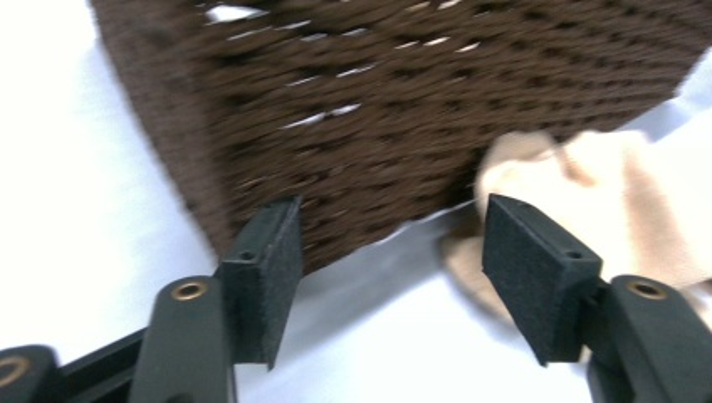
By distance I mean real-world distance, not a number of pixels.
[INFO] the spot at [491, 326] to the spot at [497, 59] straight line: 113 millimetres
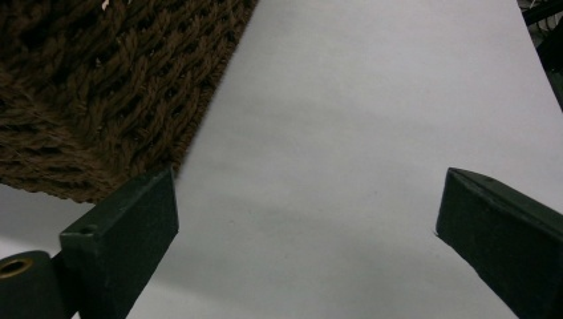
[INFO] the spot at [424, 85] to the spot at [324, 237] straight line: 116 millimetres
